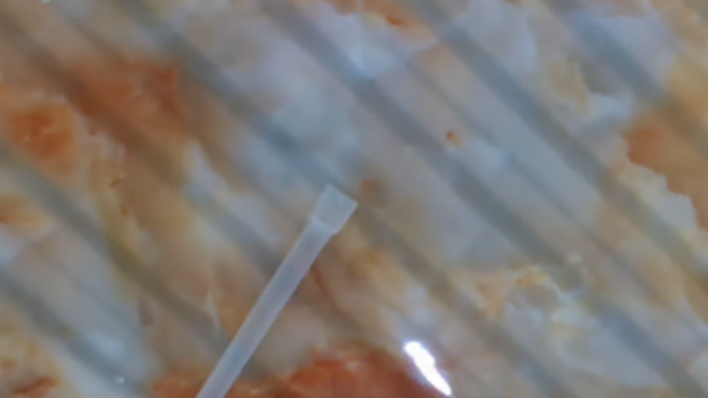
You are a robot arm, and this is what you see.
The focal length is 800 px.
Question: camera to the point at x=299, y=297 distance pls
(in inches)
Answer: Roughly 13.5 inches

Question: Report the depth value at the point at x=498, y=48. (in inches)
Answer: Roughly 13.5 inches

Question: distance from camera to the point at x=579, y=395? (in inches)
Answer: Roughly 13.9 inches

Question: What distance is the point at x=543, y=224 from the camera at? (in inches)
Answer: Roughly 13.7 inches

Question: Can you estimate how far the point at x=579, y=395 is from the point at x=299, y=297? (in inches)
Answer: Roughly 5.2 inches

Question: how far away is the point at x=171, y=16 from the camera in this shot
(in inches)
Answer: Roughly 13.1 inches

Question: Next, the distance between the point at x=73, y=288 and the point at x=171, y=16. (in inches)
Answer: Roughly 4.7 inches

